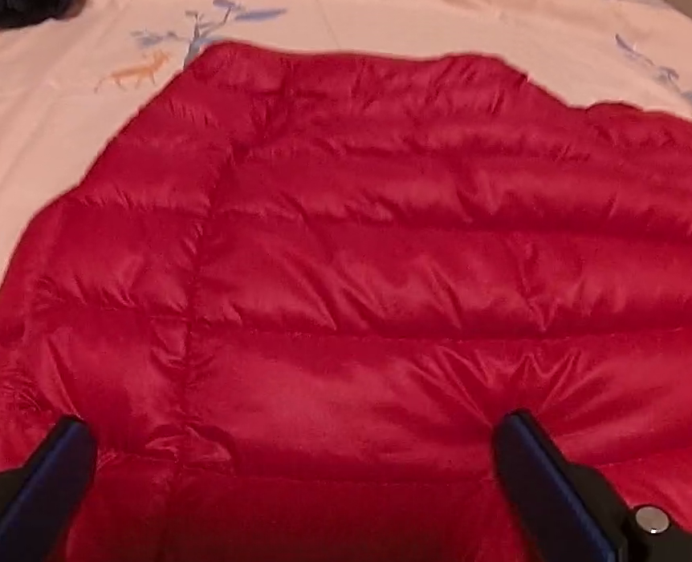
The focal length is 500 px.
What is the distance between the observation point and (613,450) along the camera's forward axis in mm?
116

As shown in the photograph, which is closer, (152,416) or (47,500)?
(47,500)

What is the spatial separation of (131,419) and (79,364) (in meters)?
0.02

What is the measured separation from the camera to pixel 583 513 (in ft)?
0.24

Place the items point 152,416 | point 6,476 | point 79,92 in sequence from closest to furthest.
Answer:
point 6,476 → point 152,416 → point 79,92

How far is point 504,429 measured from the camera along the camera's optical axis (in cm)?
10.8

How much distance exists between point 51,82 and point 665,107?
62.6 cm

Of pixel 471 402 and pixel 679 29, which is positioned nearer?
pixel 471 402

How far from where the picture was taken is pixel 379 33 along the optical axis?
1.525 ft

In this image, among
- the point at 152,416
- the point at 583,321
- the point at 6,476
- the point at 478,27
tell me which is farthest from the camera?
the point at 478,27

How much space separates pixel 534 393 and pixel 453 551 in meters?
0.04

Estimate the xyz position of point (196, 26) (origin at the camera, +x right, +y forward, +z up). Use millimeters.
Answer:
(-150, 443, 266)

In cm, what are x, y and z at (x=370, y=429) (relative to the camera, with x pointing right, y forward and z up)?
(0.6, 11.2, -3.5)

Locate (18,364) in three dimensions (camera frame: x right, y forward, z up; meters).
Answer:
(-0.090, 0.113, -0.024)

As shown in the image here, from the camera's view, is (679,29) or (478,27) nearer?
(478,27)

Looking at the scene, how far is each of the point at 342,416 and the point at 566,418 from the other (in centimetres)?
6.0

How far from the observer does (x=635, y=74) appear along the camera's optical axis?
1.685 ft

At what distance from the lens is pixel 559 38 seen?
551 millimetres

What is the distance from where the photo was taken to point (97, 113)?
1.004ft

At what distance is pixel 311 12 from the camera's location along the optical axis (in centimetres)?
49.4

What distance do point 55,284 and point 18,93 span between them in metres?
0.32

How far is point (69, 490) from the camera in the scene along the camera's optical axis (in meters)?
0.09

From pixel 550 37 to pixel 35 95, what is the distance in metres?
0.59
